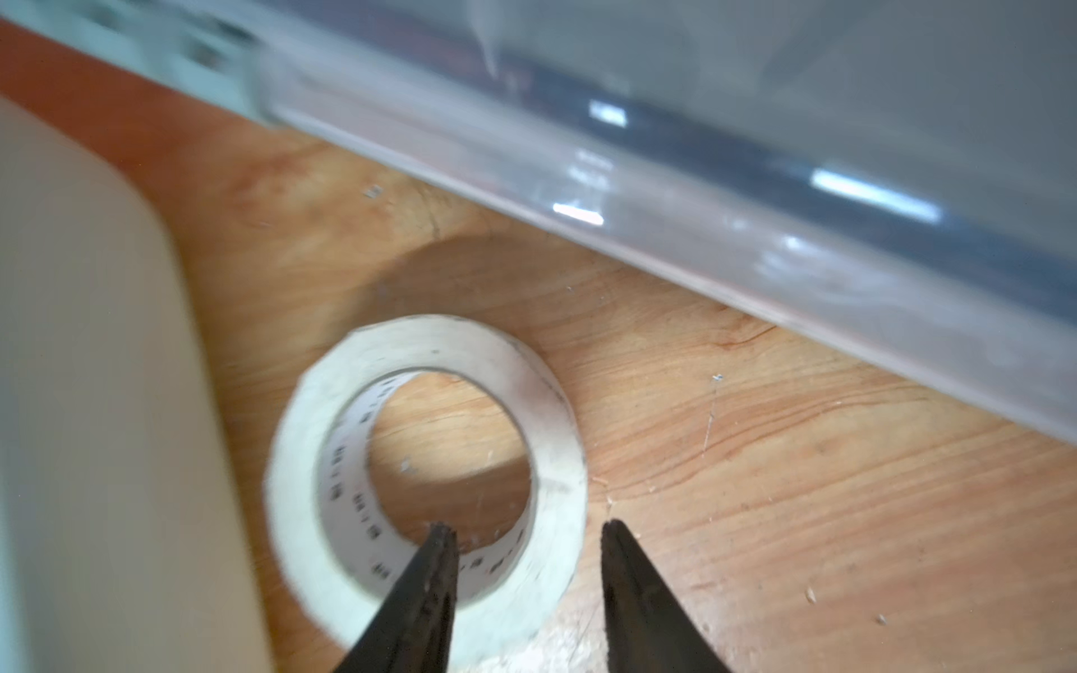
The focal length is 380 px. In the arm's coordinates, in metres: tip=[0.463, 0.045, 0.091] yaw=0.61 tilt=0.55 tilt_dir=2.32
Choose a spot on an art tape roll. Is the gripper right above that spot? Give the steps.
Art tape roll: pixel (342, 550)
Spot straight below the gripper: (537, 492)
Offset right in the picture ≈ -0.073 m
Offset up in the picture ≈ -0.023 m
Picture right, in the arm's axes = (cos(yaw), sin(yaw)) = (cos(0.61), sin(0.61)) = (0.820, 0.573)
Picture up, in the arm's axes = (-sin(yaw), cos(yaw)) = (-0.573, 0.820)
Move = offset right × picture right + offset up × picture up = -0.073 × (0.820, 0.573) + (-0.023) × (-0.573, 0.820) = (-0.047, -0.061) m
Target = tip + move = (0.463, 0.045) + (-0.047, -0.061) = (0.416, -0.016) m
Distance to move = √((-0.047)² + (-0.061)²) = 0.077 m
Lined up (within 0.02 m)? 0.077 ≥ 0.02, so no
